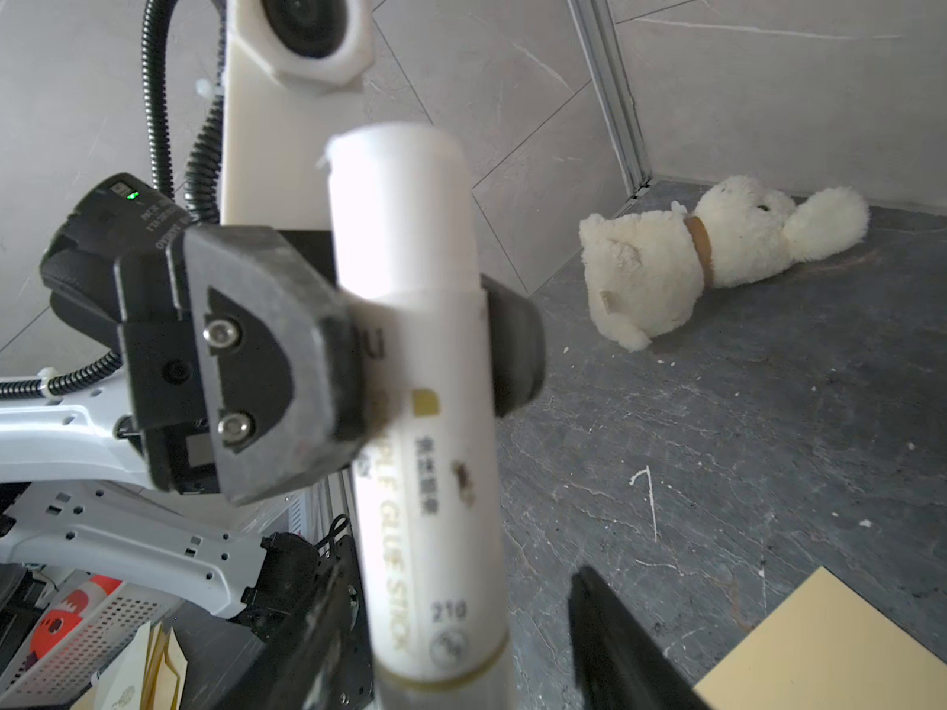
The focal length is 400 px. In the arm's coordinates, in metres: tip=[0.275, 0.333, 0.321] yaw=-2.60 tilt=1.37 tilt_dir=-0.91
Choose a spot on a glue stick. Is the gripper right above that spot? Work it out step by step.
Glue stick: pixel (421, 393)
Going straight down, the gripper lands at: (456, 582)
Offset right in the picture ~ 0.026 m, ignoring height (the point only appears left of the landing spot because of the viewpoint)
Offset up in the picture ~ -0.001 m
Picture right, in the arm's axes = (cos(yaw), sin(yaw)) = (cos(-2.60), sin(-2.60)) = (-0.857, -0.516)
Picture up, in the arm's axes = (-sin(yaw), cos(yaw)) = (0.516, -0.857)
Move = offset right * picture right + offset up * picture up = 0.026 * (-0.857, -0.516) + (-0.001) * (0.516, -0.857) = (-0.023, -0.013) m
Goal = tip + move = (0.275, 0.333) + (-0.023, -0.013) = (0.252, 0.320) m
Distance to move = sqrt((-0.023)**2 + (-0.013)**2) = 0.026 m
Lined up (within 0.02 m)? 0.026 >= 0.02, so no
